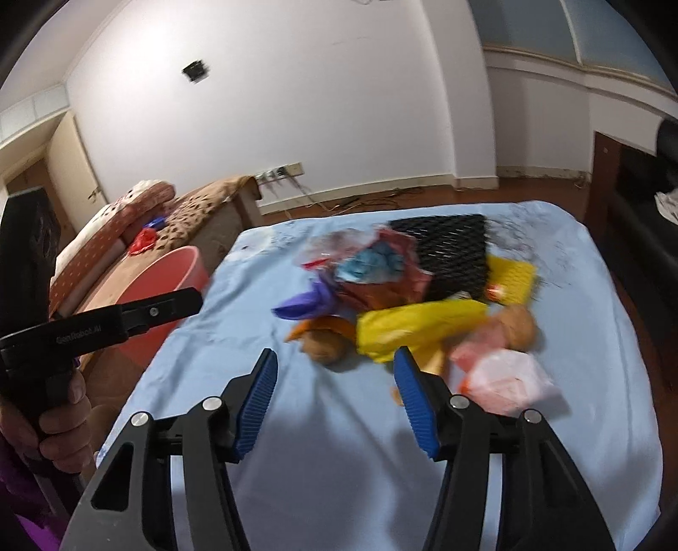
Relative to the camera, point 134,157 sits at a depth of 1.564 m.
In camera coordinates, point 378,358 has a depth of 0.179 m.
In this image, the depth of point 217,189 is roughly 0.829 m.
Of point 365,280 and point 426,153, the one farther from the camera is point 426,153.
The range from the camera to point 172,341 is 0.268 m.
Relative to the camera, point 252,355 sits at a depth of 0.237 m.
